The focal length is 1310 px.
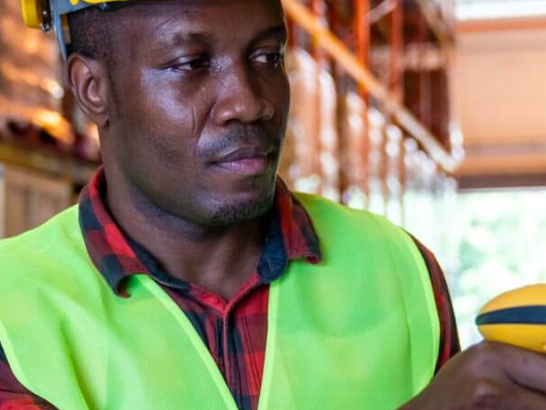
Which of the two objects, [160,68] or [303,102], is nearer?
[160,68]

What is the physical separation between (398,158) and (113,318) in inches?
532

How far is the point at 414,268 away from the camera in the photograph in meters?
1.80

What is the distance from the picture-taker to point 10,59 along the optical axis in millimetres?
6644

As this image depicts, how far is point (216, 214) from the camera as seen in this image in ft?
5.43

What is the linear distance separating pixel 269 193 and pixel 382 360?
0.26 meters

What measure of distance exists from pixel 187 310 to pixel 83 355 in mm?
161

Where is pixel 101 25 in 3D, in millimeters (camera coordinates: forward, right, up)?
(1736, -224, 232)

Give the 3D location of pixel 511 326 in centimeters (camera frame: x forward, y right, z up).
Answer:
(117, 21, -11)

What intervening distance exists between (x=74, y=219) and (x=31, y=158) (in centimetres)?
576

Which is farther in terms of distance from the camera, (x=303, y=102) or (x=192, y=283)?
(x=303, y=102)

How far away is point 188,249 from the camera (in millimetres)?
1741

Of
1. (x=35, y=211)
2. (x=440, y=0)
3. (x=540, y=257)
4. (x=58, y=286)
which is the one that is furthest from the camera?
(x=540, y=257)

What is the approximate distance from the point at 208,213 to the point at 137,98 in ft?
0.55

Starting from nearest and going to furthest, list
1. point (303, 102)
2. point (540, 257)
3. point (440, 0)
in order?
point (303, 102), point (440, 0), point (540, 257)

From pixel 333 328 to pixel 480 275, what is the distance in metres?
26.0

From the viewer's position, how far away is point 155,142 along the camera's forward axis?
5.46 ft

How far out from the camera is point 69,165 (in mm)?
7987

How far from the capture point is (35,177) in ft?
24.3

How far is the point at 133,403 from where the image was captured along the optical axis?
1.56 m

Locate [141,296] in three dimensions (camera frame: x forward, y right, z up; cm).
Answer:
(167, -17, -12)

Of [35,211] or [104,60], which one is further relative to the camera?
[35,211]

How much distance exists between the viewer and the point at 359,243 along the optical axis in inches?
71.0
